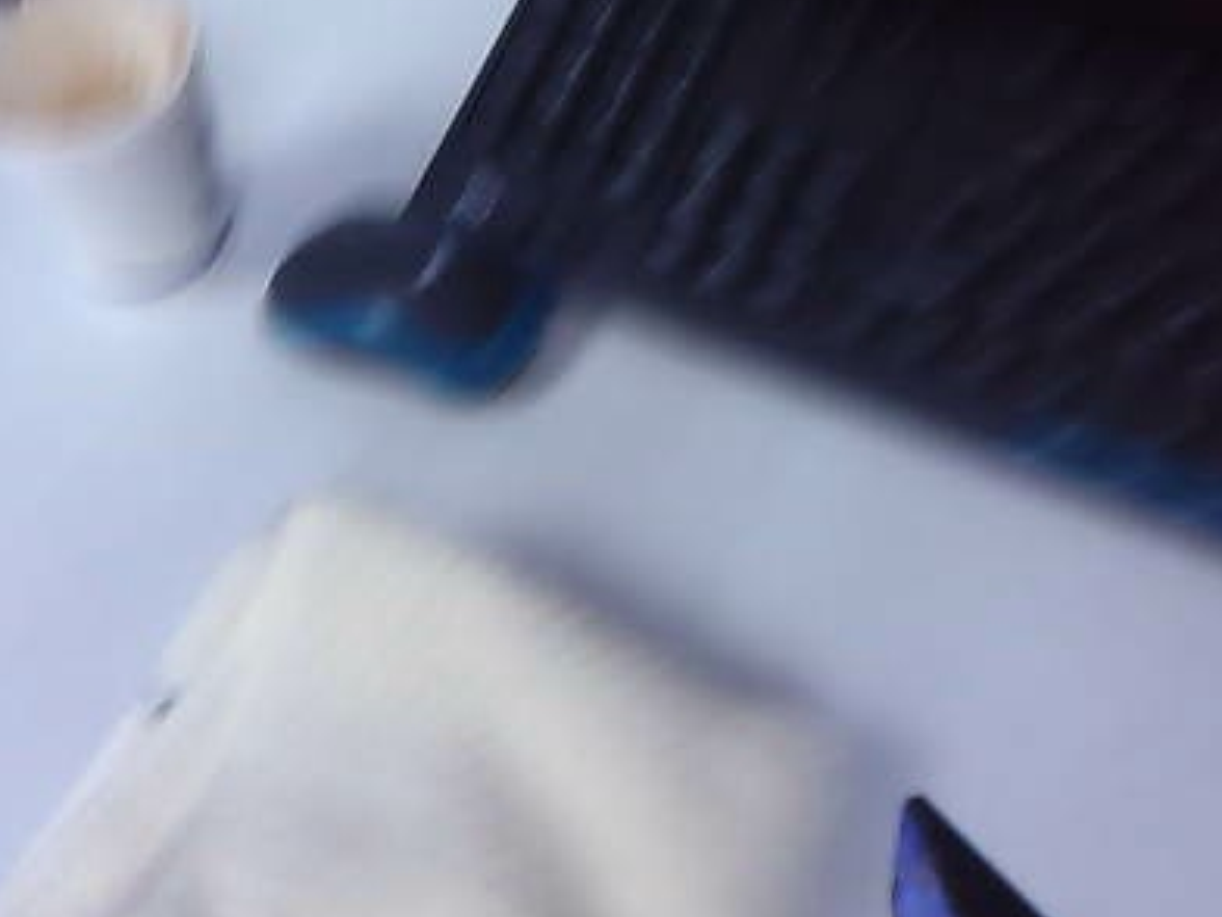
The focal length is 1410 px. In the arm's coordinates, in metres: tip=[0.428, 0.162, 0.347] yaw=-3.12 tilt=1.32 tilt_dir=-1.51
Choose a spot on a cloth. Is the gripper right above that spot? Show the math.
Cloth: at (413, 796)
Where the gripper would land: below the image
Offset right in the image ≈ -0.046 m
Offset up in the image ≈ 0.102 m
Image right, in the arm's axes = (cos(yaw), sin(yaw)) = (cos(-3.12), sin(-3.12)) = (-1.000, -0.022)
Image up, in the arm's axes = (-sin(yaw), cos(yaw)) = (0.022, -1.000)
Move = offset right × image right + offset up × image up = -0.046 × (-1.000, -0.022) + 0.102 × (0.022, -1.000) = (0.048, -0.101) m
Goal = tip + move = (0.428, 0.162) + (0.048, -0.101) = (0.476, 0.061) m
Length of the move = √(0.048² + (-0.101)²) = 0.112 m
Lined up (within 0.02 m)? 0.112 ≥ 0.02, so no
